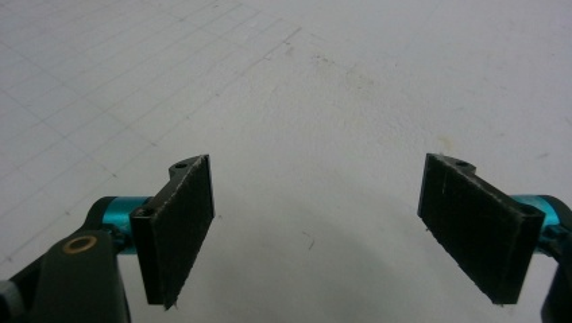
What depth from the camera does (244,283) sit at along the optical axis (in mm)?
113

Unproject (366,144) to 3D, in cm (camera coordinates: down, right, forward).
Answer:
(-1.0, 4.4, 15.8)

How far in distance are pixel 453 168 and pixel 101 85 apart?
0.618 ft

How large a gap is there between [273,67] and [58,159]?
0.425 feet

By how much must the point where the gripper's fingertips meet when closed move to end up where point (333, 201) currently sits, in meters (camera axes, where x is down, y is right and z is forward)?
(0.010, 0.014, 0.024)

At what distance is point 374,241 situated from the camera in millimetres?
126

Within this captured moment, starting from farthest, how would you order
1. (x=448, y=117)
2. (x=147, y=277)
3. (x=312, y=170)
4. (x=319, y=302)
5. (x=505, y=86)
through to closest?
(x=505, y=86) → (x=448, y=117) → (x=312, y=170) → (x=319, y=302) → (x=147, y=277)

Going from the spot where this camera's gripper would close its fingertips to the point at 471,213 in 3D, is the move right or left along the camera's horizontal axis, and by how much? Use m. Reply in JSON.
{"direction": "right", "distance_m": 0.040}

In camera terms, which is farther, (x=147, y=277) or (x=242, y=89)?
(x=242, y=89)

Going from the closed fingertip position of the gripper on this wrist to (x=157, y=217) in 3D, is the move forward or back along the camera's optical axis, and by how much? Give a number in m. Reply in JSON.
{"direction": "back", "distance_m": 0.048}

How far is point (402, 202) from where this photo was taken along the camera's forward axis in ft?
0.453

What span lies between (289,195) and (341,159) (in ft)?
0.116

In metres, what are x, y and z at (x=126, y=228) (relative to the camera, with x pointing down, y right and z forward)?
(0.016, -0.039, 0.072)

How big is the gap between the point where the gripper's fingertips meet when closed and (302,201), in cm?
2.5

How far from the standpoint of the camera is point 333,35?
21.9 centimetres

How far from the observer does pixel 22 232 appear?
0.119 meters

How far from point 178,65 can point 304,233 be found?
0.137m

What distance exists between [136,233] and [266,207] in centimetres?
7.3

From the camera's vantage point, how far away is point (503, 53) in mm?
220

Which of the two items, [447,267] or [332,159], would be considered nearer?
[447,267]

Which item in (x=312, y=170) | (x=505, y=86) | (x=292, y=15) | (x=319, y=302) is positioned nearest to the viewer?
(x=319, y=302)

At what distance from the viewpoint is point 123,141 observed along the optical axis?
0.150m

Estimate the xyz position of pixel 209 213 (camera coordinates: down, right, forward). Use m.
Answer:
(0.020, -0.029, 0.112)

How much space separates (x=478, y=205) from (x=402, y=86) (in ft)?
0.433

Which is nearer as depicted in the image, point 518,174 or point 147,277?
point 147,277

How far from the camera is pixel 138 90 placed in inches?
6.80

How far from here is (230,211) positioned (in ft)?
0.428
